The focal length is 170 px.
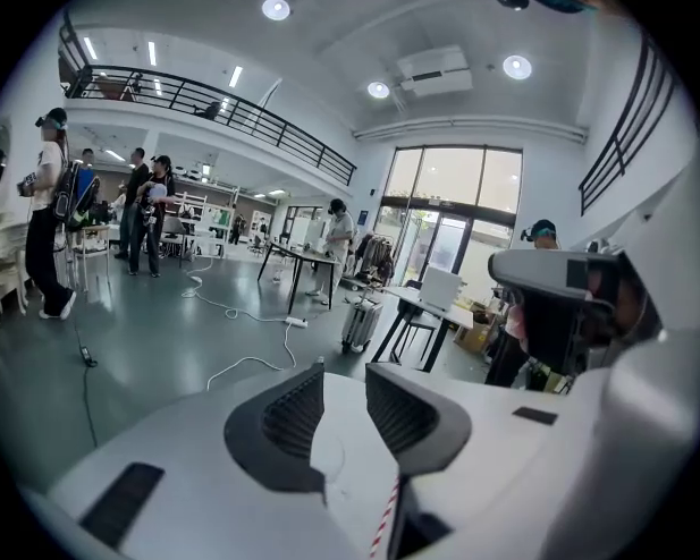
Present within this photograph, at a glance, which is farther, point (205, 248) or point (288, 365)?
point (205, 248)

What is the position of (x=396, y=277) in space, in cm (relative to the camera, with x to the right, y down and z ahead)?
(126.8, -7.6, 457.8)

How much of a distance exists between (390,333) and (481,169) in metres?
4.396

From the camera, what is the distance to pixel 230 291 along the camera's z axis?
210.6 centimetres

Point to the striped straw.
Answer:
[384,523]

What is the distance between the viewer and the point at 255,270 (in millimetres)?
3439

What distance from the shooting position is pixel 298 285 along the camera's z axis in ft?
10.881

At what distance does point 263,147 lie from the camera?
9.818 ft

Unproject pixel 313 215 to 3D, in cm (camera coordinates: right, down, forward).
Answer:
(-138.4, -245.9, 622.7)

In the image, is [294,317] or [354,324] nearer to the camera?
[354,324]

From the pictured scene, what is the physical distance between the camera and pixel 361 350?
1.733 m

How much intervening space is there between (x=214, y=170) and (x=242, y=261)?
3.213 m

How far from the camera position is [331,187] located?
15.074 feet

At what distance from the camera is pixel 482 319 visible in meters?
2.555

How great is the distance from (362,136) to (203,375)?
651.7 cm

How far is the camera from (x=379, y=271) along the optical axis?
440.1cm

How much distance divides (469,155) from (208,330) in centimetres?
585.6

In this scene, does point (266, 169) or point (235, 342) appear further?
point (266, 169)
